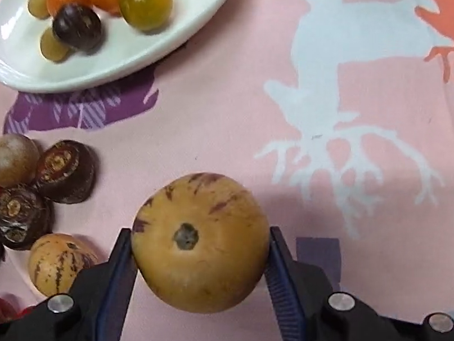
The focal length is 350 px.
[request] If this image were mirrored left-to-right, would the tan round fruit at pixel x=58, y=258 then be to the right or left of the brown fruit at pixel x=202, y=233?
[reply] Right
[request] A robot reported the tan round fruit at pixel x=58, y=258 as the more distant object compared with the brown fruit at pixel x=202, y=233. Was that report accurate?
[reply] Yes
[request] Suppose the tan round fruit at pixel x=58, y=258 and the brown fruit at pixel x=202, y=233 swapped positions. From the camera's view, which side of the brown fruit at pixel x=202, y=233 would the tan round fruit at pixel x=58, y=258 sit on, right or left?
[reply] Right
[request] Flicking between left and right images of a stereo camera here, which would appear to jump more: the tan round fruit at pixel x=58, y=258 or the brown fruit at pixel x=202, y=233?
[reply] The brown fruit
